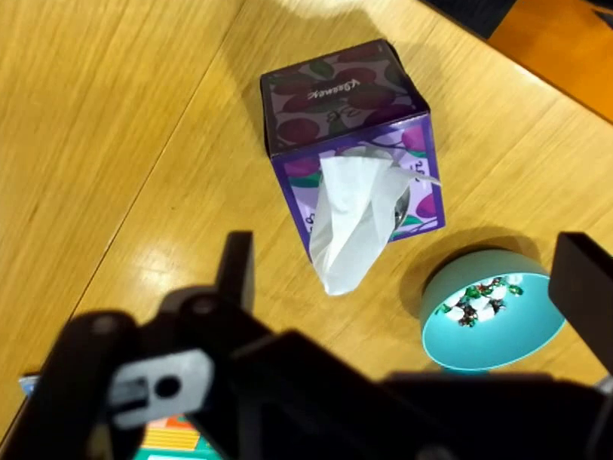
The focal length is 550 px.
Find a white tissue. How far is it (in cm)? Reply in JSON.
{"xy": [365, 182], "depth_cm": 33.8}
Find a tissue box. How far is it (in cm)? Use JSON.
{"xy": [344, 102], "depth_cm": 40.9}
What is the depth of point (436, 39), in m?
0.483
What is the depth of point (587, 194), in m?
0.621
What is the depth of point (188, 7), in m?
0.440
